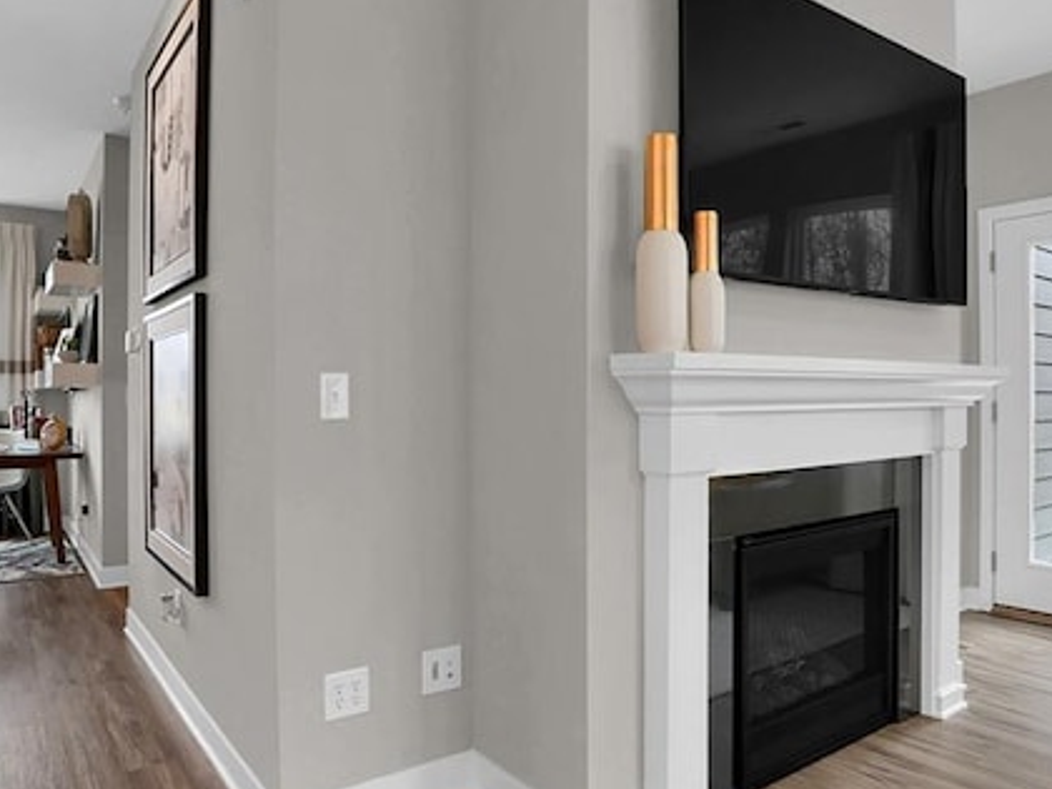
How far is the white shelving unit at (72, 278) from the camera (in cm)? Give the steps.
Opposite edges: (43, 276), (100, 282)
Physical size ≈ 33.3 cm
Apparent size = √((100 - 43)² + (282 - 276)²) = 57 px
Focal length ≈ 830 px
Distance = focal length × physical size / apparent size = 830 × 33.3 / 57 = 484.9 cm
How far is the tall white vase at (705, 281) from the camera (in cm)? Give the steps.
Opposite edges: (708, 210), (708, 352)
Physical size ≈ 34.9 cm
Apparent size = 352 - 210 = 142 px
Distance = focal length × physical size / apparent size = 830 × 34.9 / 142 = 204.0 cm
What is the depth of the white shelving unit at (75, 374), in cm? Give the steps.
Opposite edges: (42, 375), (101, 375)
Physical size ≈ 33.5 cm
Apparent size = 101 - 42 = 59 px
Distance = focal length × physical size / apparent size = 830 × 33.5 / 59 = 471.3 cm
